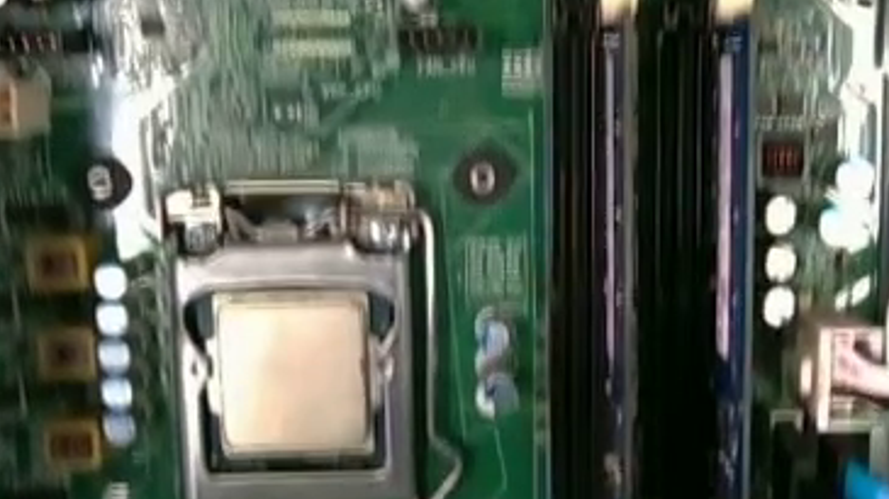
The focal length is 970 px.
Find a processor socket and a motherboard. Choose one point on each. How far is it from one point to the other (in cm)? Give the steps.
Processor socket: pixel (293, 351), depth ≈ 18.9 cm
Motherboard: pixel (237, 310), depth ≈ 18.8 cm
Difference across the image ≈ 1.3 cm
Depth difference = 18.9 - 18.8 = 0.1 cm
Distance = √(difference across the image² + depth difference²) = √(1.3² + 0.1²) = 1.3 cm
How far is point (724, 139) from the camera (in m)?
0.178
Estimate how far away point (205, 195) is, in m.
0.188
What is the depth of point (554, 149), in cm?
19.1
